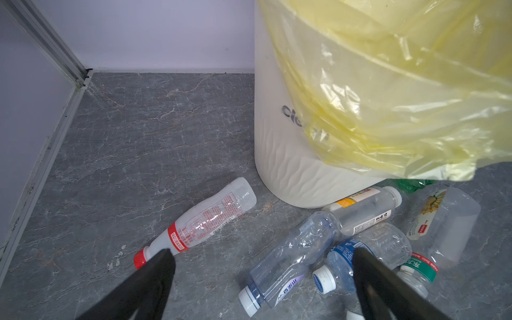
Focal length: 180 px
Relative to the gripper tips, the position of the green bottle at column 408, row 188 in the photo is higher.
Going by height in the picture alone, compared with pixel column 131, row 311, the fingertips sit higher.
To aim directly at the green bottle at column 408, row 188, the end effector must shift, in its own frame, down.
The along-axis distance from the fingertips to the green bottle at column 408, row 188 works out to 24.7 cm.
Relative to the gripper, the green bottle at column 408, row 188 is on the right.
